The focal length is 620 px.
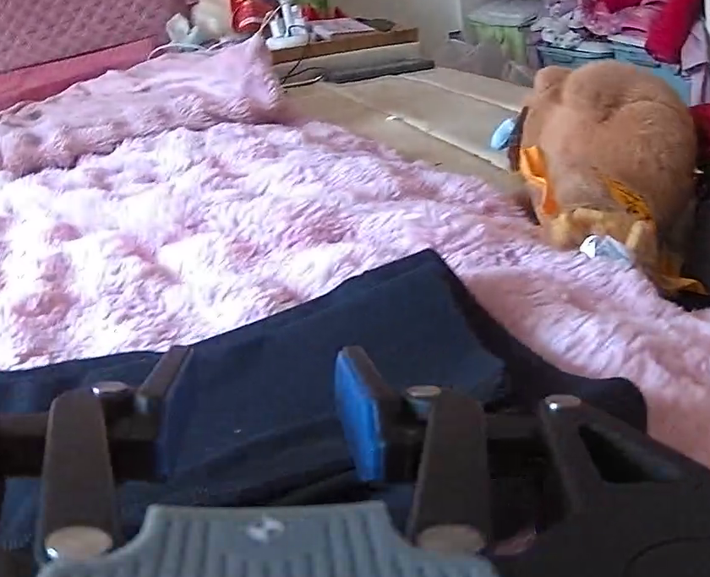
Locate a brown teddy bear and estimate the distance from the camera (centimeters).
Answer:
[613, 157], 44.0 centimeters

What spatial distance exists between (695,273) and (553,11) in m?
1.98

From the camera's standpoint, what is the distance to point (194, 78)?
3.142ft

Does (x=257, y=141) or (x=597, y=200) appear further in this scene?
(x=257, y=141)

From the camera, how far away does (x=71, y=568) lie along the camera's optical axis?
0.05m

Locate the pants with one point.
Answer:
(343, 308)

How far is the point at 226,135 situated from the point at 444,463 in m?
0.74

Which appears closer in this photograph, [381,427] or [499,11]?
[381,427]

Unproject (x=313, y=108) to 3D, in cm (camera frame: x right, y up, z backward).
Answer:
(-7.2, 32.2, -110.4)

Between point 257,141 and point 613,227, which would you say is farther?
point 257,141

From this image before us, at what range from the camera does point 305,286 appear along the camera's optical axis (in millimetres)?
365

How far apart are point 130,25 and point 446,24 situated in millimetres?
1387

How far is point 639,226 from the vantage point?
0.40m

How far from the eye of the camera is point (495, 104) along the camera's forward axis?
1000mm

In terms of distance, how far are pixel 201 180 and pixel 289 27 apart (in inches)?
42.53

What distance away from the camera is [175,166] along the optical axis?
0.64 meters

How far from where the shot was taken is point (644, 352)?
0.25 meters

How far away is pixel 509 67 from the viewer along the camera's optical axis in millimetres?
2107

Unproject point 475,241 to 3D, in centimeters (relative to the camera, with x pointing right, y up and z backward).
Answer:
(7.1, 2.7, -36.9)
